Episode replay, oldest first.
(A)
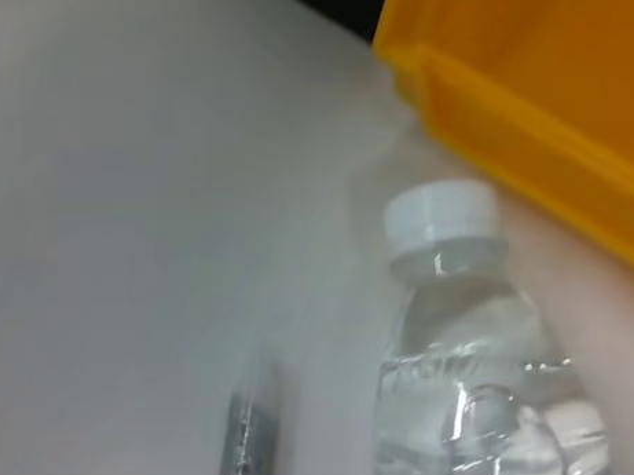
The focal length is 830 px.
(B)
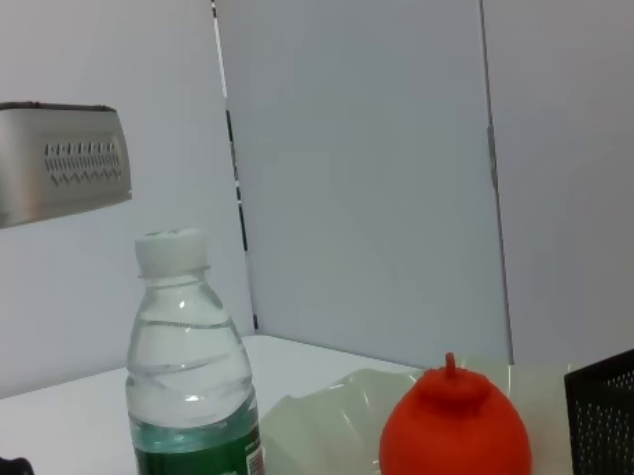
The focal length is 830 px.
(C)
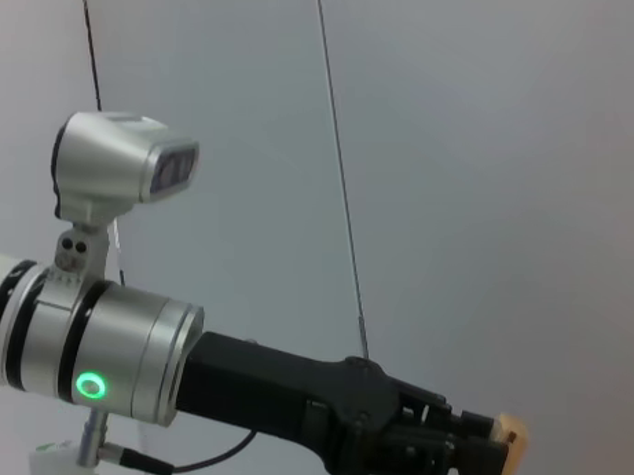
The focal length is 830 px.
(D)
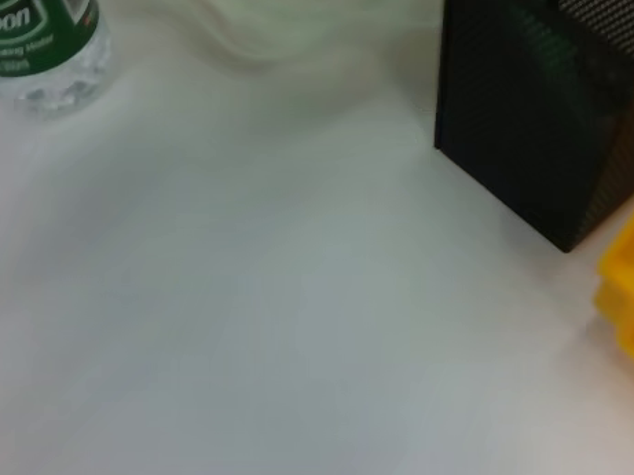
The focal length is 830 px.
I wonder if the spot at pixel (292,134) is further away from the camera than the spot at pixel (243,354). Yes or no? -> yes
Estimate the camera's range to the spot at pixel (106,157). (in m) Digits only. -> 0.351
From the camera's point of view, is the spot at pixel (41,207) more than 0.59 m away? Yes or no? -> no
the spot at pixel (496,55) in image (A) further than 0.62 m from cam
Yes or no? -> no
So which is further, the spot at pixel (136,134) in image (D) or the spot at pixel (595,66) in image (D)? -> spot at pixel (136,134) in image (D)
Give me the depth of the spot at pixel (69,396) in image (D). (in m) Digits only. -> 0.302
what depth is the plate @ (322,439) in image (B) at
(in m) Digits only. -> 0.507
